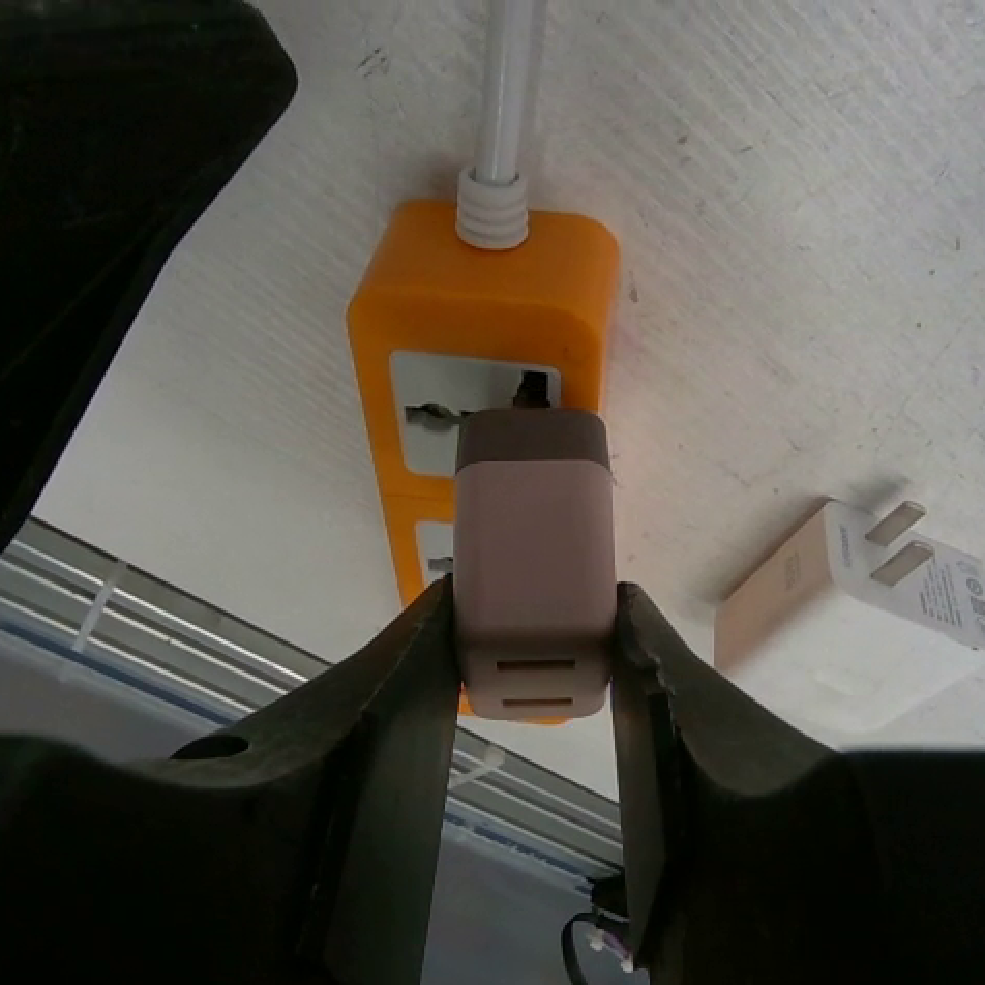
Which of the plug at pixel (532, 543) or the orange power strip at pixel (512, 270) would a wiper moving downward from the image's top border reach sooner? the orange power strip
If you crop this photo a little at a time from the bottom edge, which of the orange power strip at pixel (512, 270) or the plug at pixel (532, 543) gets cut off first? the plug
